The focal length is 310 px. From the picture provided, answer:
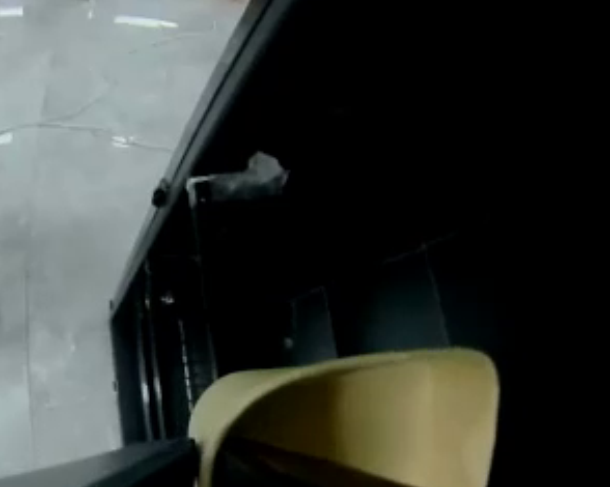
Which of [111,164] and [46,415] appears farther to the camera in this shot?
[111,164]

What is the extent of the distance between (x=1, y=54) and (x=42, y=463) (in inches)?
49.02

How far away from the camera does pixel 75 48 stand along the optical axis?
2.661 feet

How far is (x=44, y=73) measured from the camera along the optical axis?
717 millimetres

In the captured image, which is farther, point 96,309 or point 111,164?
point 111,164

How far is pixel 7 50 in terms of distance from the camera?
0.668 metres

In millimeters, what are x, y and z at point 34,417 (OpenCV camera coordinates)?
(-530, 356, 413)

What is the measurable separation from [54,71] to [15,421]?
103.6 centimetres

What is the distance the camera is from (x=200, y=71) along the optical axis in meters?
1.048

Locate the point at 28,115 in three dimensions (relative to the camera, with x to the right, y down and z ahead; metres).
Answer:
(-0.750, -0.410, 0.644)

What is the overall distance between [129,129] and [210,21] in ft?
2.475

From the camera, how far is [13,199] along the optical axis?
0.550 m

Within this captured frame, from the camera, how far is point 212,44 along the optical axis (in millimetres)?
1144

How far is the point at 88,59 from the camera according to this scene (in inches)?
32.33

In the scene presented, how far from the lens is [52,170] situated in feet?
2.085

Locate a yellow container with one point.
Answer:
[359, 419]

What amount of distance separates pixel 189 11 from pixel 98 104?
2.375ft

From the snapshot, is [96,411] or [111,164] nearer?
[96,411]
